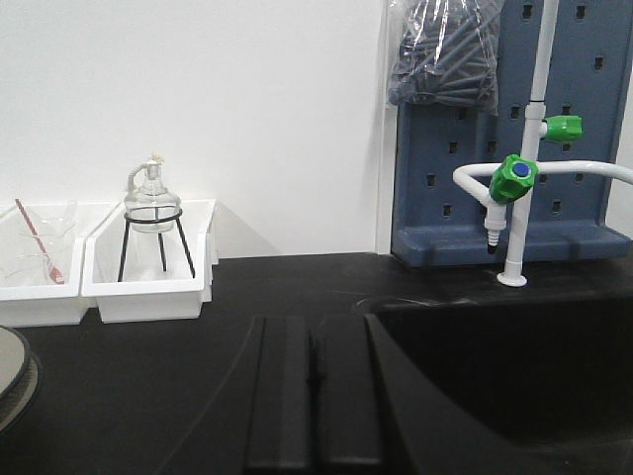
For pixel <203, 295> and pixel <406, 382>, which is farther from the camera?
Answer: pixel <203, 295>
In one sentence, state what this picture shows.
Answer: It shows a black laboratory-style bench with white trays, a glass vessel on a tripod stand, and a sink area with white taps, seen from above a dark gripper.
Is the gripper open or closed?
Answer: It looks closed or nearly closed.
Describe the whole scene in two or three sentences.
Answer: A black bench runs along a white wall, with white trays and a clear glass vessel on a black tripod at the left. At the right are a dark sink, white pipework with green knobs, and a blue pegboard with a clear plastic bag hanging over it. Blurry dark gripper fingers rise from the bottom edge, and part of a round, pale-topped object shows at the left edge.
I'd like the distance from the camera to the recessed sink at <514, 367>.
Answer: 75.1 centimeters
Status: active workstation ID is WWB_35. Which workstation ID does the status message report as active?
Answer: WWB_35
